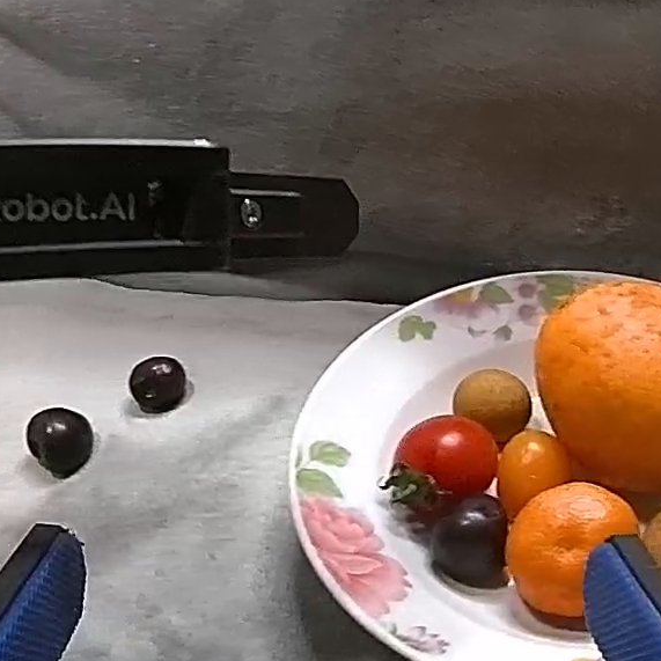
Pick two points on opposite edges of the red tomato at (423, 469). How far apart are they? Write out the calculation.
Physical size ≈ 3.7 cm
Edges: (383, 487), (493, 438)
Size in the image = √((493 - 383)² + (487 - 438)²) = 120 px
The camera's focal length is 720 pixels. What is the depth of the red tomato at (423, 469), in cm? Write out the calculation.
Depth = focal length · physical size / size in the image = 720 · 3.7 / 120 = 22.2 cm
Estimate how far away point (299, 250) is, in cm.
15.6
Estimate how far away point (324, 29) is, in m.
0.25
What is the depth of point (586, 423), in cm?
19.8
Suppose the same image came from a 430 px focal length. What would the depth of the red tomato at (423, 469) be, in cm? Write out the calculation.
Depth = focal length · physical size / size in the image = 430 · 3.7 / 120 = 13.3 cm
